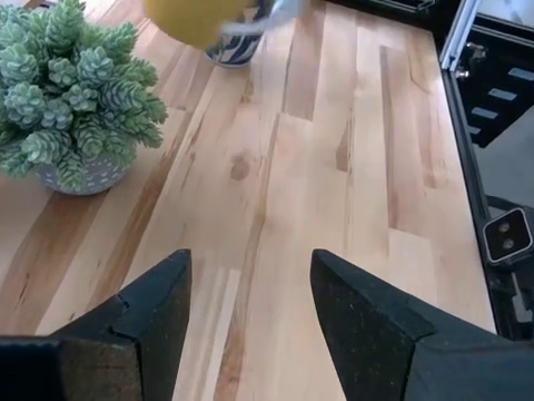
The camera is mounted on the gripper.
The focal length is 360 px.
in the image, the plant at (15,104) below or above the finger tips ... above
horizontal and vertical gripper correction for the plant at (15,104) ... left 128 mm and up 39 mm
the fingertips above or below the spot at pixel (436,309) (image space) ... above
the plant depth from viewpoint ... 201 mm
